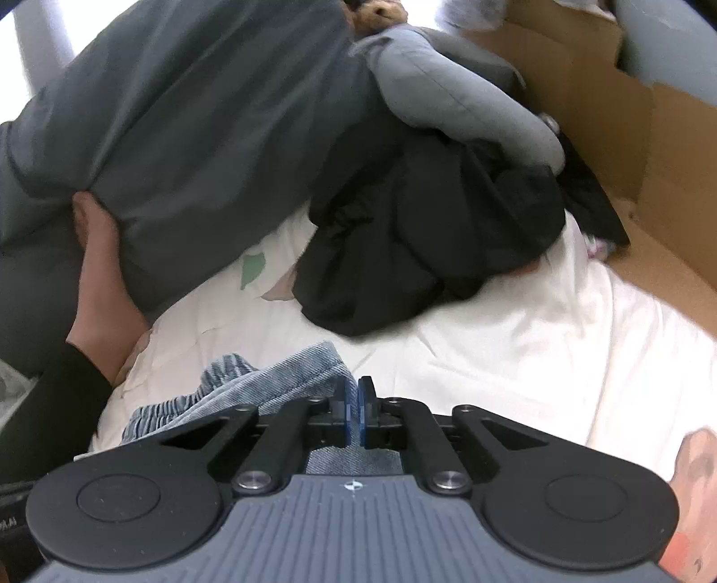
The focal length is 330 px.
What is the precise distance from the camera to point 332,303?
315mm

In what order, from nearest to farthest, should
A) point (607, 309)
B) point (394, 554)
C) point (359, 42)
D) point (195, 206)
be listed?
point (394, 554), point (607, 309), point (359, 42), point (195, 206)

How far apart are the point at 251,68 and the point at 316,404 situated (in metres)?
0.39

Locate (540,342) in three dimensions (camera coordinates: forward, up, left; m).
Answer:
(0.244, -0.033, -0.155)

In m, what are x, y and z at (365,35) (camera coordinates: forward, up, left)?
(0.372, 0.394, -0.018)

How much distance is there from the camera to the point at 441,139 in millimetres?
320

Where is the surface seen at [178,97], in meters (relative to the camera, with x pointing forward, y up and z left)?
(0.300, 0.245, 0.210)

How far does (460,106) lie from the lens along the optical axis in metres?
0.28

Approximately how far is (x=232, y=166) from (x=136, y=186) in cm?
13.3

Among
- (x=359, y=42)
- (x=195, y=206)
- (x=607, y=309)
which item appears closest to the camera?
(x=607, y=309)

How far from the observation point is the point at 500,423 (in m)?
0.08

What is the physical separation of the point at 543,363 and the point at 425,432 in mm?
201

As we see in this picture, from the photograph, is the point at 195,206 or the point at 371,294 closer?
the point at 371,294

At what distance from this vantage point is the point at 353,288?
312 millimetres

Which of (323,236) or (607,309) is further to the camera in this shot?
(323,236)

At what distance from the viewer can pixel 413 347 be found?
0.27 metres

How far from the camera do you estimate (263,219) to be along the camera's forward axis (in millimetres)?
410

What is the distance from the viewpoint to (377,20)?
0.36m

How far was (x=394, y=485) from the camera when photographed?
57 mm

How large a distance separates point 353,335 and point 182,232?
0.863 feet

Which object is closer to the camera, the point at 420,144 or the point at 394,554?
the point at 394,554

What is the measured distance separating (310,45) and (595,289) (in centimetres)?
42.4

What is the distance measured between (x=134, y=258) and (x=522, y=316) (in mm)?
464
